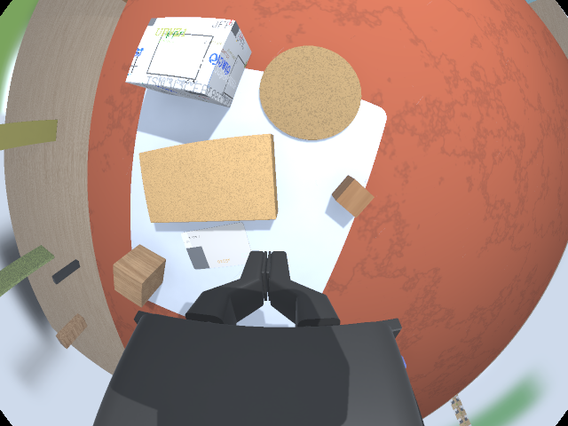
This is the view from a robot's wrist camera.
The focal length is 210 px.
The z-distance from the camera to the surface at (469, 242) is 23.5 cm.
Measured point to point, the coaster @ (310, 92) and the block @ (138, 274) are 28.2 cm apart.
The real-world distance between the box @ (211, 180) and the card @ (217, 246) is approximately 9.0 cm.
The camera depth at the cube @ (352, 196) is 19.6 cm.
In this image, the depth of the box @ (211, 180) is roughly 19.7 cm.
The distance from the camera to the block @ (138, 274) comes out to 21.3 cm.
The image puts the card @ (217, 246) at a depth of 25.0 cm.
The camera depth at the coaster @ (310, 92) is 19.0 cm.
